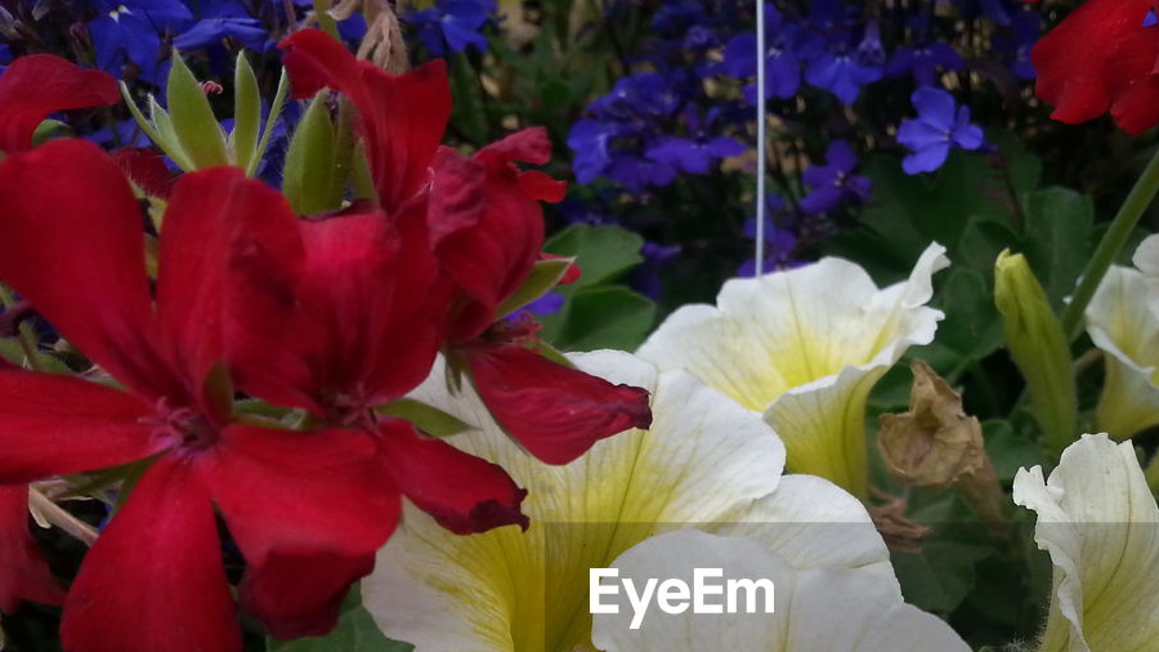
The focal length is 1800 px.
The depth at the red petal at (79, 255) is six inches.
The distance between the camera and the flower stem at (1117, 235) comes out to nine inches.
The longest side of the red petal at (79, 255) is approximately one inch.
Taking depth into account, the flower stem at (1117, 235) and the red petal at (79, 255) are five inches apart.
